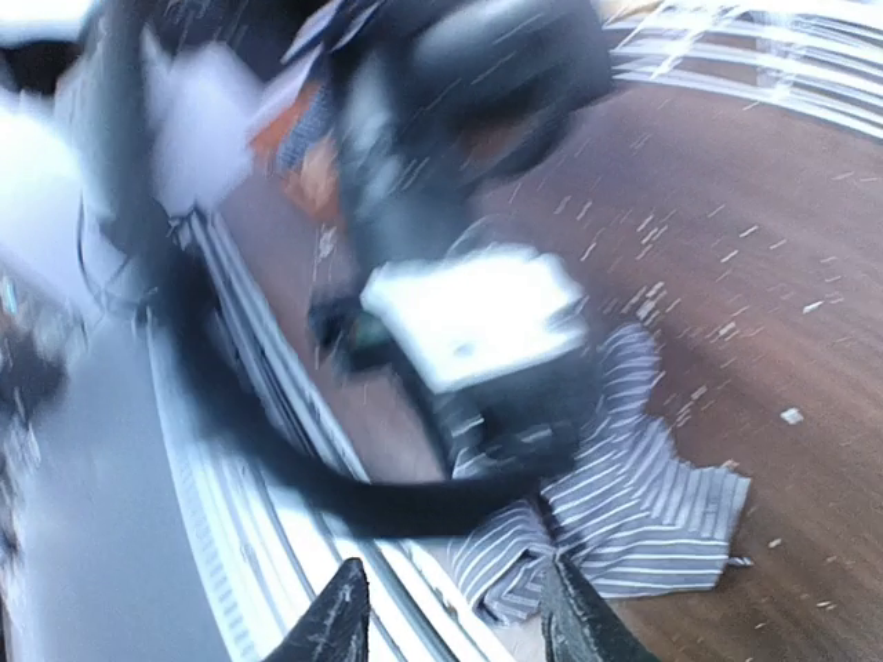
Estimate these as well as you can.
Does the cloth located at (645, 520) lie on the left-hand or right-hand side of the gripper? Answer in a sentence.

To line up with the cloth located at (645, 520), the gripper must shift right.

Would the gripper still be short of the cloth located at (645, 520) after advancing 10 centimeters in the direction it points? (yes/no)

no

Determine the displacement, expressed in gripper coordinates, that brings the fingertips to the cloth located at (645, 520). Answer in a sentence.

Using the gripper's own axes, the move from the fingertips to the cloth located at (645, 520) is 8.6 centimeters to the right, 6.5 centimeters down and 7.3 centimeters forward.

